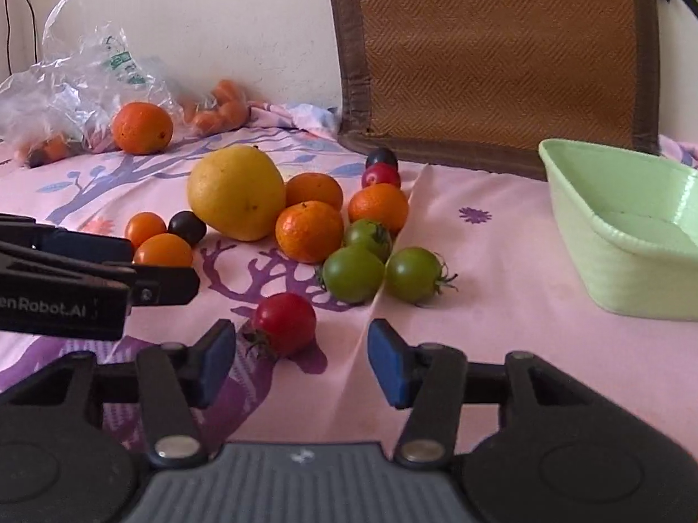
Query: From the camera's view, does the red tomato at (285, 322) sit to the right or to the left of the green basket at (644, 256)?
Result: Left
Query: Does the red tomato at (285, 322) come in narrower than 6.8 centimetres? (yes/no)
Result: Yes
